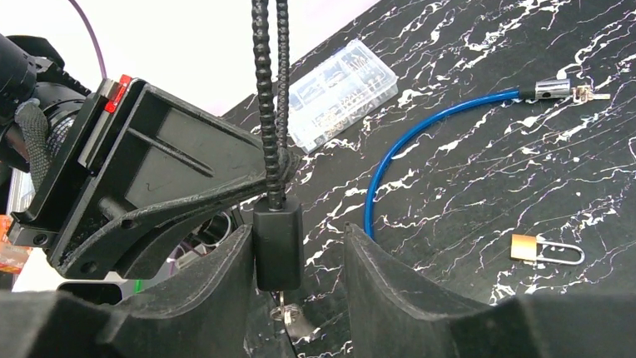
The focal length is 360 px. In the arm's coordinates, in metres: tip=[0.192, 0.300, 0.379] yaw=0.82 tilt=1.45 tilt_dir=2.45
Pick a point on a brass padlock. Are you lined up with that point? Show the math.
Brass padlock: pixel (526, 247)
Where the gripper would land if lowered vertically: (298, 230)
Gap right in the picture: about 0.139 m
Gap up in the picture: about 0.098 m (measured in the arm's xy plane; from this camera angle, the point appears below the landing spot)
Picture right, in the arm's axes = (cos(yaw), sin(yaw)) = (cos(0.82), sin(0.82)) = (0.682, 0.731)
Picture up, in the arm's axes = (-sin(yaw), cos(yaw)) = (-0.731, 0.682)
Move = gap right * picture right + gap up * picture up = 0.139 * (0.682, 0.731) + 0.098 * (-0.731, 0.682) = (0.023, 0.168) m
Goal = tip + move = (0.192, 0.300) + (0.023, 0.168) = (0.215, 0.468) m
Length of the move = sqrt(0.023^2 + 0.168^2) = 0.170 m
Lined up (within 0.02 m)? 0.170 >= 0.02, so no
